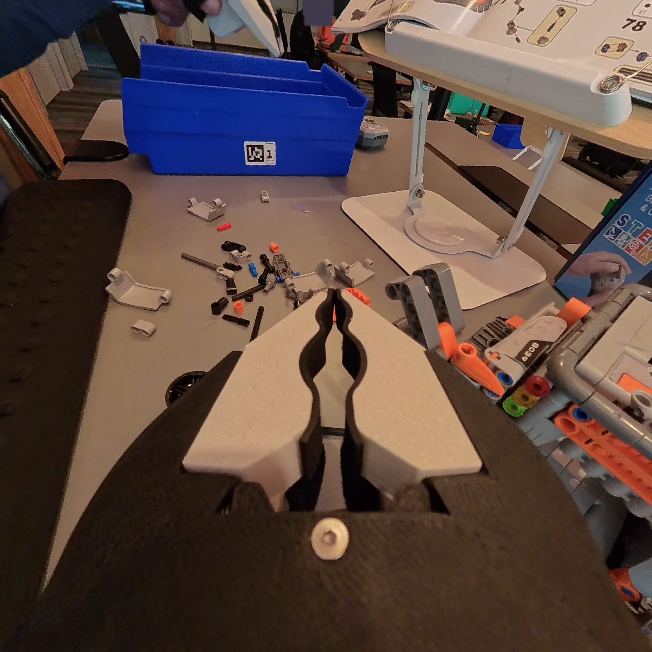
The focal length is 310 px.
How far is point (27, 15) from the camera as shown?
0.307m

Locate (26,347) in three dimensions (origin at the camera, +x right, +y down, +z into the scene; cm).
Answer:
(-18.4, 1.3, 19.9)

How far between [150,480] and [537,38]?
33.8 cm

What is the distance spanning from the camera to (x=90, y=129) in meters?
0.474

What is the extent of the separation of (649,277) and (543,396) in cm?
24.5

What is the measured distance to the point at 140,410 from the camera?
20.1cm

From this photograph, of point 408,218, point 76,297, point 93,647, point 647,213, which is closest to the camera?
point 93,647

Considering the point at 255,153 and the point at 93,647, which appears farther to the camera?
the point at 255,153

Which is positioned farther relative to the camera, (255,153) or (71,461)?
(255,153)

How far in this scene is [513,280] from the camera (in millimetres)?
335

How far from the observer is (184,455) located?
6.7 cm

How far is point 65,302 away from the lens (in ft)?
0.748

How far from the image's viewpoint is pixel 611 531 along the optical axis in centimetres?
13.8

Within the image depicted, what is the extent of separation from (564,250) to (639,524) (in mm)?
371

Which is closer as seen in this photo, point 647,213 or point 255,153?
point 647,213

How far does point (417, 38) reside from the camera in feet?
0.849

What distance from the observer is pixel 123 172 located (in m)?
0.402

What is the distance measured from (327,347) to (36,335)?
0.192m

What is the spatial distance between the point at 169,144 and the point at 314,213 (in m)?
0.190

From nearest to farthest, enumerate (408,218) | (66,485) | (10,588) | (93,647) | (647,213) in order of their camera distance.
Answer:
1. (93,647)
2. (10,588)
3. (66,485)
4. (647,213)
5. (408,218)

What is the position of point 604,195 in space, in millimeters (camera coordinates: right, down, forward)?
(1607, -757, 1757)

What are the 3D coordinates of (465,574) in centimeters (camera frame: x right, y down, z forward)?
(2.1, 3.6, 4.6)

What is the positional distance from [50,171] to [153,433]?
567 millimetres
